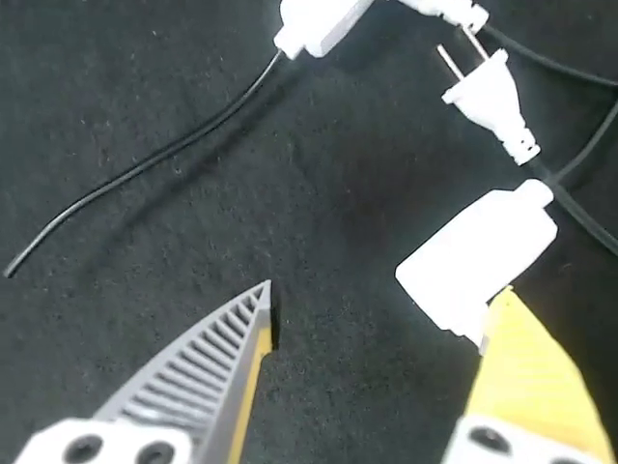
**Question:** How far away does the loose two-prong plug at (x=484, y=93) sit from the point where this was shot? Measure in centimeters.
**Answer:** The range from the camera to the loose two-prong plug at (x=484, y=93) is 15.3 cm.

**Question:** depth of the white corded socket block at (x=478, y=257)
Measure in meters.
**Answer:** Relative to the camera, the white corded socket block at (x=478, y=257) sits at a depth of 0.143 m.

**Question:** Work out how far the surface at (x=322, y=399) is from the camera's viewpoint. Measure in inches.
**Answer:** The surface at (x=322, y=399) lies at roughly 6.6 in from the camera.

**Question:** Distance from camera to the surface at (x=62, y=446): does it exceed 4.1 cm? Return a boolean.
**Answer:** true

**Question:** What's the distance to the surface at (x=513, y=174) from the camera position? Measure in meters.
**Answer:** The camera is separated from the surface at (x=513, y=174) by 0.162 m.

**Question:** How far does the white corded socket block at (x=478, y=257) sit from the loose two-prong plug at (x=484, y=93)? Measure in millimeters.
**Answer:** The distance separating the loose two-prong plug at (x=484, y=93) and the white corded socket block at (x=478, y=257) is roughly 57 mm.

